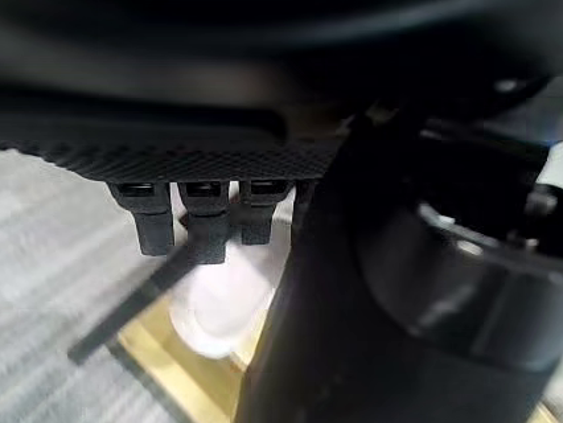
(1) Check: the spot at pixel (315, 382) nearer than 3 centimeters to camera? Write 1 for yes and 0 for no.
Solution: 0
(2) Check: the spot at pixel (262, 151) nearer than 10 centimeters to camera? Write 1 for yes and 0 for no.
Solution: 1
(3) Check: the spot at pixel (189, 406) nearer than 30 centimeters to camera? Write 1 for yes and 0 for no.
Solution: 0
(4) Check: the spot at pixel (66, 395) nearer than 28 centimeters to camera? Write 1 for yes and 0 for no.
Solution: 0
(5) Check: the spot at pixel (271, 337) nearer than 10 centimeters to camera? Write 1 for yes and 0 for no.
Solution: 1
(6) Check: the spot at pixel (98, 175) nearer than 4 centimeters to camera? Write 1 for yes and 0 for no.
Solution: 0
